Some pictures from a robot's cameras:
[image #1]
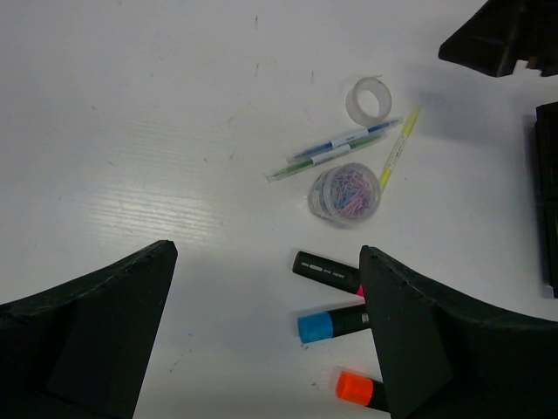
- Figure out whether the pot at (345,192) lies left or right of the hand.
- Right.
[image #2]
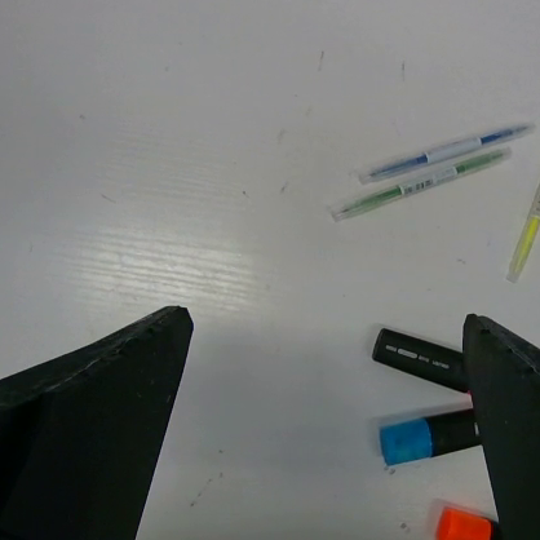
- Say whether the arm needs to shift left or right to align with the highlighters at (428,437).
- Right.
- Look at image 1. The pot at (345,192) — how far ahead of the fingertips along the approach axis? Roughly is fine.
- 14 centimeters.
